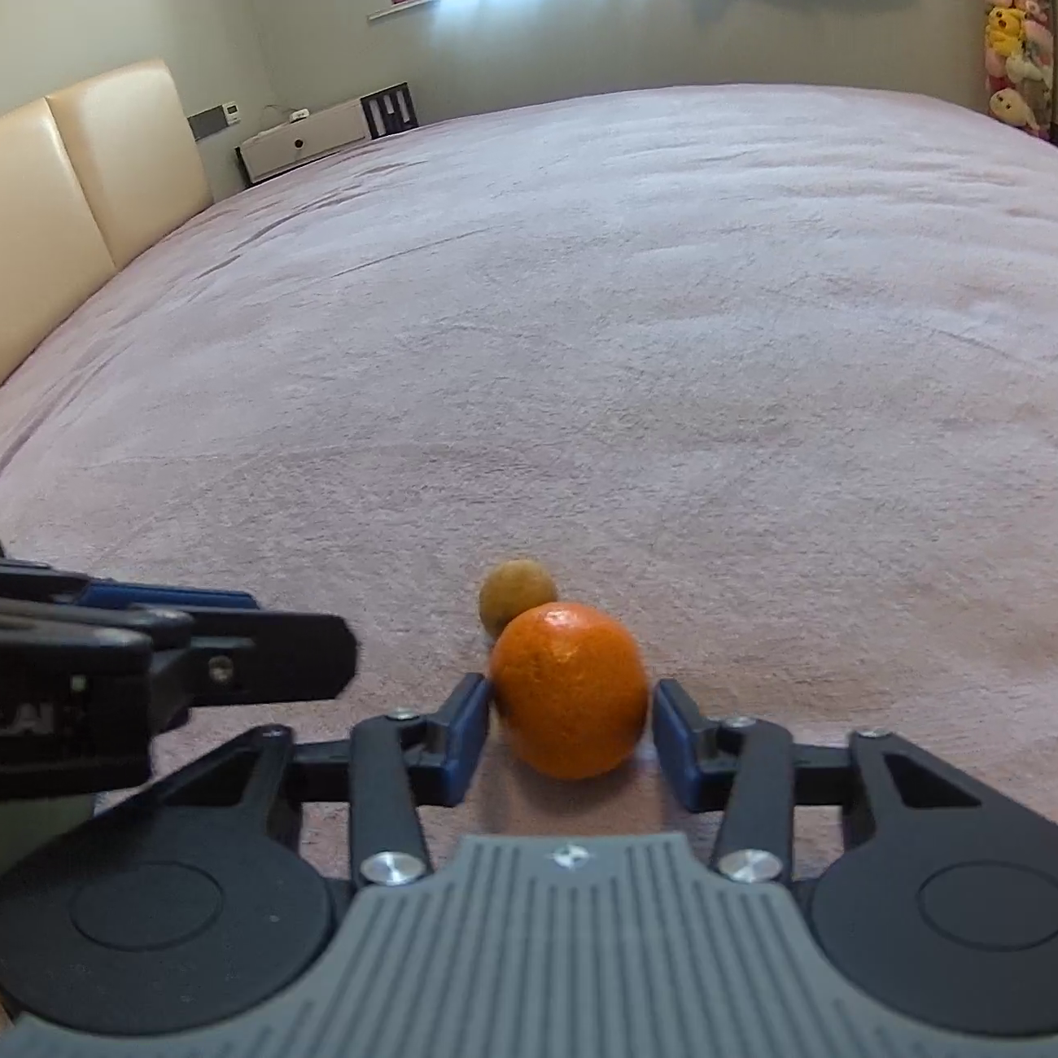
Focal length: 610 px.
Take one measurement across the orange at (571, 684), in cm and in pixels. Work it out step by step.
Real size ≈ 4.2 cm
Edges: (551, 602), (594, 778)
Size in pixels = sqrt((594 - 551)^2 + (778 - 602)^2) = 181 px
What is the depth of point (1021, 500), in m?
0.19
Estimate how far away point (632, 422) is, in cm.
25.5
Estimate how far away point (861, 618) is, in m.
0.17
